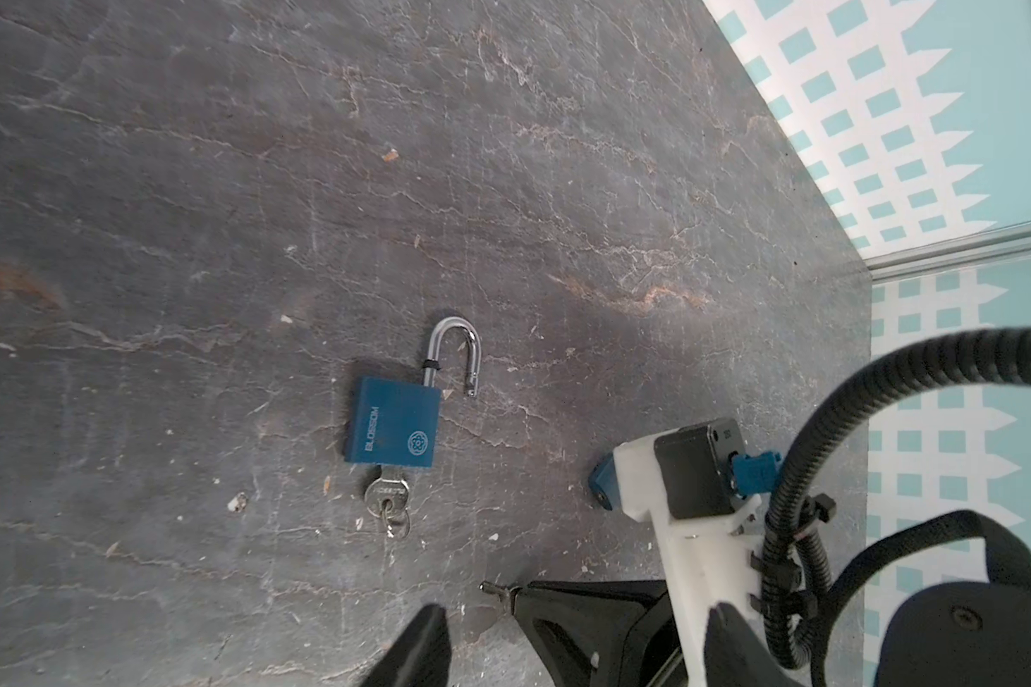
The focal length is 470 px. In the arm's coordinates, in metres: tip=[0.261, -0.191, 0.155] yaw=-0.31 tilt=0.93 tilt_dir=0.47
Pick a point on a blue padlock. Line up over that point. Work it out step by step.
Blue padlock: at (393, 432)
Going straight down, the gripper lands at: (329, 531)
Error right in the image: about 0.019 m
Error up in the image: about 0.039 m
Image right, in the arm's axes = (cos(yaw), sin(yaw)) = (cos(-0.31), sin(-0.31)) = (0.952, -0.305)
Image up, in the arm's axes = (-sin(yaw), cos(yaw)) = (0.305, 0.952)
Move = error right * image right + error up * image up = 0.019 * (0.952, -0.305) + 0.039 * (0.305, 0.952) = (0.030, 0.031) m
Target = tip + move = (0.261, -0.191) + (0.030, 0.031) = (0.291, -0.160) m
Length of the move = sqrt(0.030^2 + 0.031^2) = 0.043 m
Lined up already (within 0.02 m)? 0.043 >= 0.02, so no
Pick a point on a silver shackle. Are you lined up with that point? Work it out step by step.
Silver shackle: at (449, 323)
Going straight down, the gripper lands at: (329, 531)
Error right in the image: about 0.049 m
Error up in the image: about 0.089 m
Image right, in the arm's axes = (cos(yaw), sin(yaw)) = (cos(-0.31), sin(-0.31)) = (0.952, -0.305)
Image up, in the arm's axes = (-sin(yaw), cos(yaw)) = (0.305, 0.952)
Move = error right * image right + error up * image up = 0.049 * (0.952, -0.305) + 0.089 * (0.305, 0.952) = (0.074, 0.070) m
Target = tip + move = (0.261, -0.191) + (0.074, 0.070) = (0.335, -0.121) m
Length of the move = sqrt(0.074^2 + 0.070^2) = 0.102 m
Lined up (within 0.02 m)? 0.102 >= 0.02, so no
